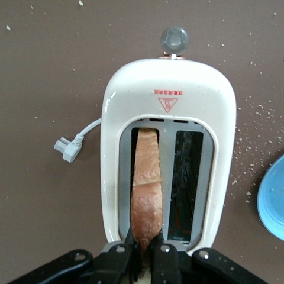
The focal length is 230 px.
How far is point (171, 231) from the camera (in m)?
0.26
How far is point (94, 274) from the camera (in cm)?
9.2
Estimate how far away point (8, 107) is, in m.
0.36
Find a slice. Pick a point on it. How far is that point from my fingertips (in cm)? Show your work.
Where the fingertips would meet: at (146, 231), depth ~ 16.4 cm
Slice: at (146, 193), depth ~ 16.4 cm
Forward = object depth - fingertip depth = 16.4 - 16.4 = 0.0 cm
Right of the fingertips ~ 0.0 cm
Down from the fingertips ~ -2.7 cm
Distance = sqrt(forward**2 + right**2 + down**2) = sqrt(0.0**2 + 0.0**2 + (-2.7)**2) = 2.7 cm
